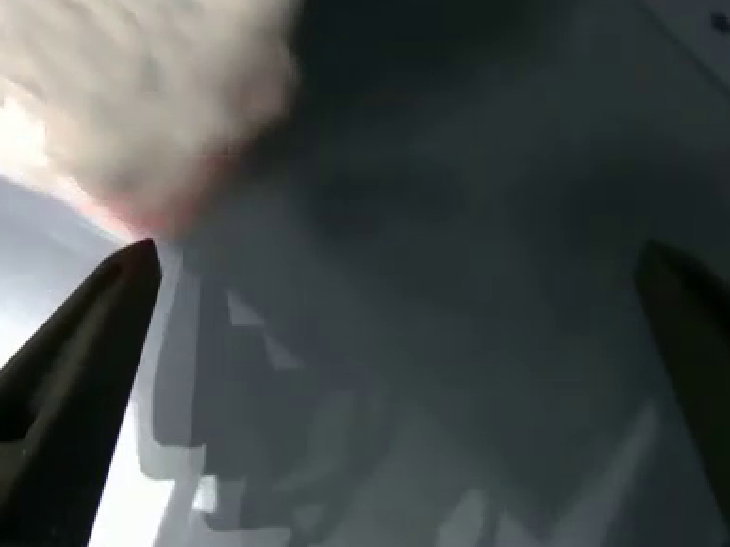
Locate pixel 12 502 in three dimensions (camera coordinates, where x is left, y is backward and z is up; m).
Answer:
(0.041, -0.069, -0.026)

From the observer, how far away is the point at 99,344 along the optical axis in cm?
9.4

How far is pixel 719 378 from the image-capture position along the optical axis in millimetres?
97

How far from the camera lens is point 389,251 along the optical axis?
17.7 centimetres

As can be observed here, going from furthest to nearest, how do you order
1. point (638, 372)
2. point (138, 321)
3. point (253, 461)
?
point (638, 372)
point (253, 461)
point (138, 321)

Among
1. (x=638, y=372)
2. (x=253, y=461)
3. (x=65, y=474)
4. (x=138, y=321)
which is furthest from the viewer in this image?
(x=638, y=372)

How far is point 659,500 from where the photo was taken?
0.191 meters

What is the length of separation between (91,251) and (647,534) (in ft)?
0.591

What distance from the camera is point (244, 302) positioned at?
16.5 centimetres

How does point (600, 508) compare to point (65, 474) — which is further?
point (600, 508)

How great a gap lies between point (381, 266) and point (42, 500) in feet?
0.373

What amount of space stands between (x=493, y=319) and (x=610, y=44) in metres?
0.100

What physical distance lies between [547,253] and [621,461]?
0.067m

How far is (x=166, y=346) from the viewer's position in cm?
15.8

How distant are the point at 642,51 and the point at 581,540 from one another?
15.6cm

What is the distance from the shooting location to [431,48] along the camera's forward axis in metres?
0.186

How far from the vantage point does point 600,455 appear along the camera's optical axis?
187 millimetres

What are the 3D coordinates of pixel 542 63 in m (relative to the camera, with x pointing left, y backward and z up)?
(-0.055, -0.197, 0.066)

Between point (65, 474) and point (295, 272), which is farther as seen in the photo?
point (295, 272)

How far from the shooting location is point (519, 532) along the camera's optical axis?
0.580 feet

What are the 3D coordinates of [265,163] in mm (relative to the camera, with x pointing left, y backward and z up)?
(28, -170, 30)

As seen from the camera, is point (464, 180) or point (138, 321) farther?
point (464, 180)
